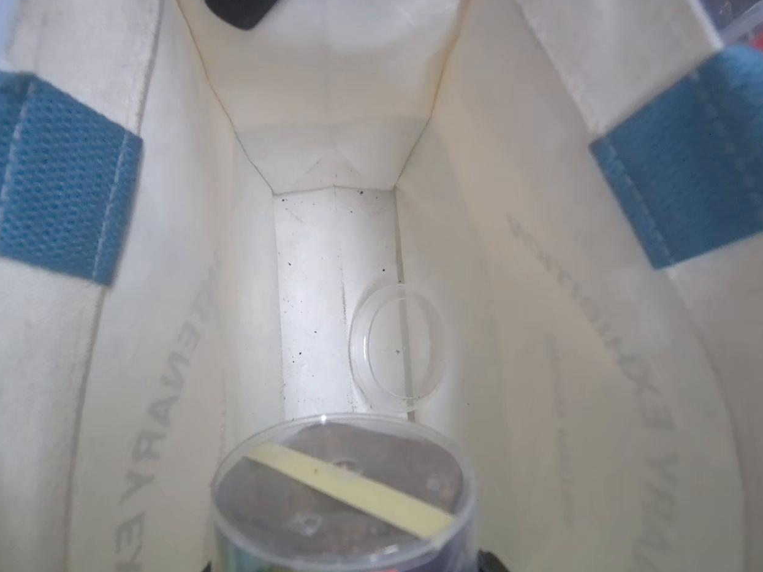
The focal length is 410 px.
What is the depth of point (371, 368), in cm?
30.4
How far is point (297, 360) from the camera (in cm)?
30.4
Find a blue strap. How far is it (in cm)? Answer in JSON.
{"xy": [40, 162], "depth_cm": 8.7}
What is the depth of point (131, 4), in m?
0.109
